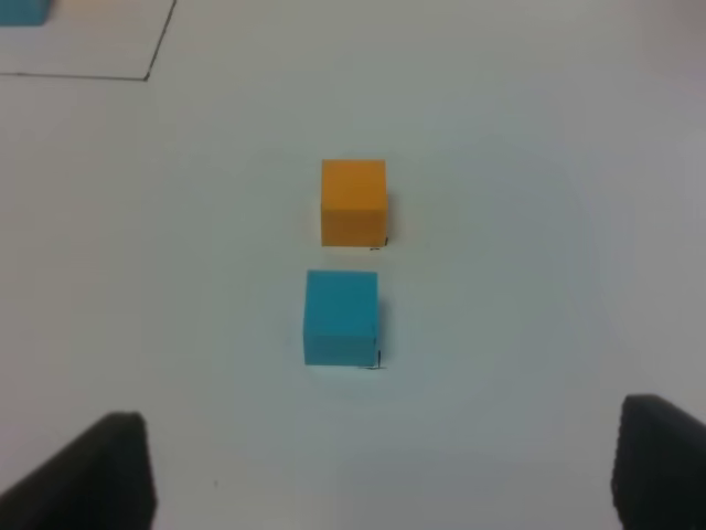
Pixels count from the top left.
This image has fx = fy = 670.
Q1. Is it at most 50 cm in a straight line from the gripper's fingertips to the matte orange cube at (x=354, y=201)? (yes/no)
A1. Yes.

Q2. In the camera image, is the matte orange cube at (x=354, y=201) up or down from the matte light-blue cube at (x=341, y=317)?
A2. up

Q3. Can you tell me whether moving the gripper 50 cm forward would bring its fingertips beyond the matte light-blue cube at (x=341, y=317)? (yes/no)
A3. Yes.

